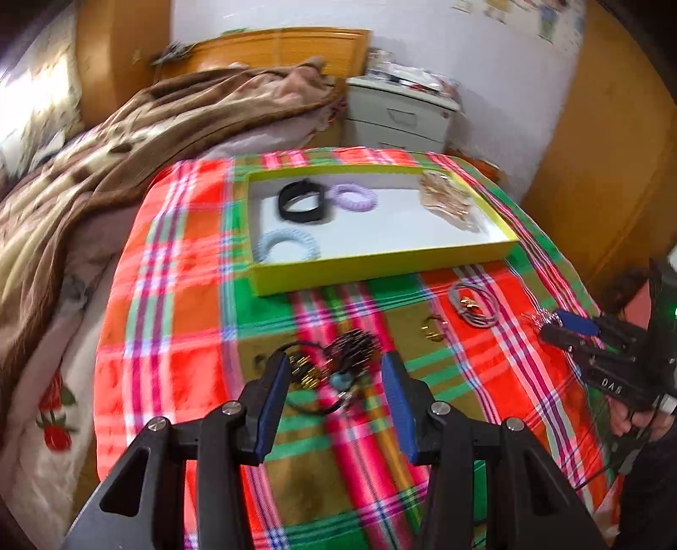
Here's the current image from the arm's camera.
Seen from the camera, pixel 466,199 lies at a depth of 10.2 inches.
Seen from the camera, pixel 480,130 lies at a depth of 39.0 inches.
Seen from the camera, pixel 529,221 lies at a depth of 13.1 inches.
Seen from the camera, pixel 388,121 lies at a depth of 30.6 inches.
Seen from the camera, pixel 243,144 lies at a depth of 18.5 inches.
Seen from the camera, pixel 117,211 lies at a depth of 11.4 inches.
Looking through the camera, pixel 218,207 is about 10.2 inches away.
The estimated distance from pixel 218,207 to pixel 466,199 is 11.1 inches.
